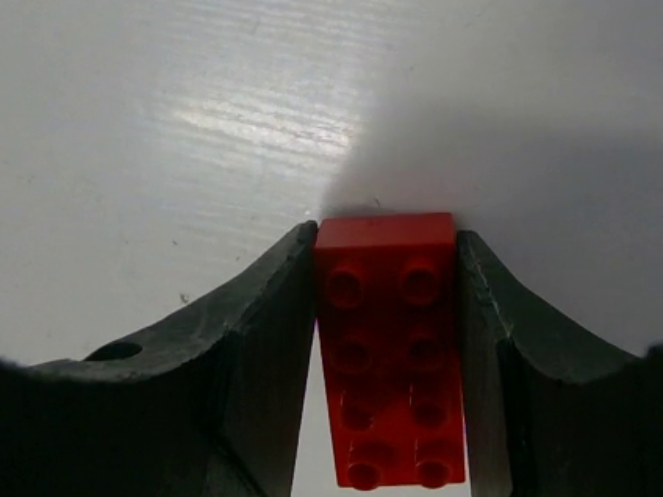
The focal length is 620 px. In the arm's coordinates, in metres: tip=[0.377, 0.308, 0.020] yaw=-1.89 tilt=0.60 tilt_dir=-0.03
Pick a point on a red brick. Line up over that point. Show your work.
Red brick: pixel (387, 350)
Going straight down, the gripper lands at: (388, 243)
Gap right in the image: about 0.004 m
Gap up in the image: about -0.019 m
Image right, in the arm's axes = (cos(yaw), sin(yaw)) = (cos(-1.89), sin(-1.89)) = (-0.314, -0.949)
Image up, in the arm's axes = (-sin(yaw), cos(yaw)) = (0.949, -0.314)
Move = gap right * image right + gap up * image up = 0.004 * (-0.314, -0.949) + (-0.019) * (0.949, -0.314) = (-0.019, 0.002) m
New position = tip + move = (0.377, 0.308) + (-0.019, 0.002) = (0.358, 0.310) m
Distance to move = sqrt((-0.019)^2 + 0.002^2) = 0.019 m
Lined up to begin with (within 0.02 m)? 0.019 < 0.02, so yes
